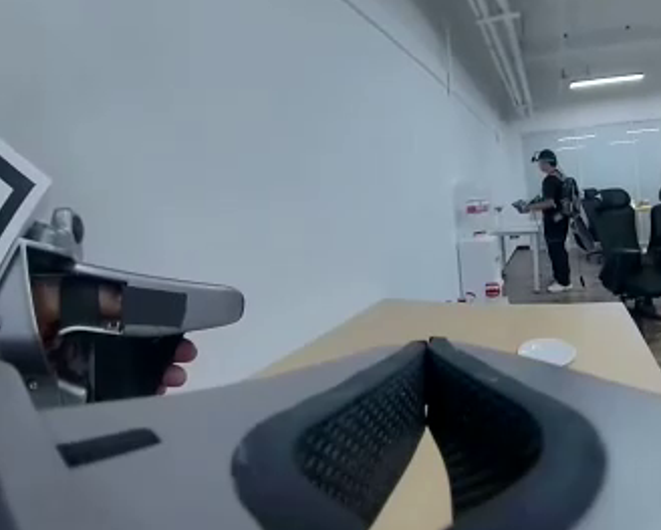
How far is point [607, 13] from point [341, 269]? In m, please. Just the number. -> 4.63
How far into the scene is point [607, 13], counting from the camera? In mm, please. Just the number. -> 1898
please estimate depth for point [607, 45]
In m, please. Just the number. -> 2.52
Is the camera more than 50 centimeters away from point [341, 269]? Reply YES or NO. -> YES
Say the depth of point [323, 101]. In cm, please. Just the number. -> 103
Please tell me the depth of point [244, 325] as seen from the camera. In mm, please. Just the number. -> 881
